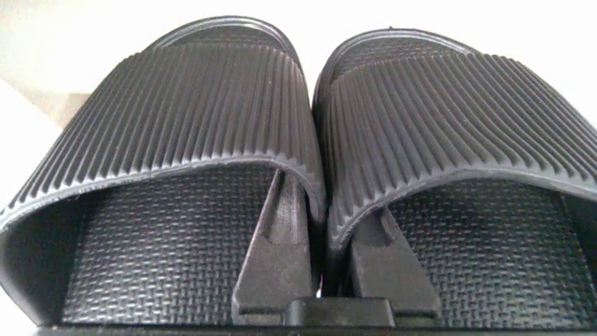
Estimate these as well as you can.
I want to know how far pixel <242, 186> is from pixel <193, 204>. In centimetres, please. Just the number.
2
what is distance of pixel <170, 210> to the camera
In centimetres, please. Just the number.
13
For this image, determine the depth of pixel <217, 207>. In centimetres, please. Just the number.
13
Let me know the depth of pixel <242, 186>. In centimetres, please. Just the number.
13
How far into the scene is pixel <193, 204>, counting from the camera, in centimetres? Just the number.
13
